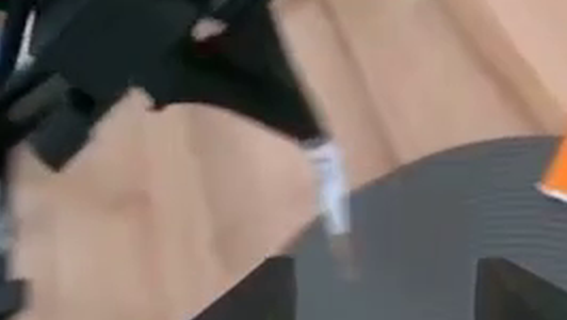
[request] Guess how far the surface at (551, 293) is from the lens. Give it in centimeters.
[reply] Its depth is about 8.8 cm.
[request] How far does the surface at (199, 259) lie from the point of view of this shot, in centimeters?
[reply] Close to 46.9 cm.
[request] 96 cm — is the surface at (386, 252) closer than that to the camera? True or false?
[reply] true
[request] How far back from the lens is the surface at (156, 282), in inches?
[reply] Approximately 19.0 in.
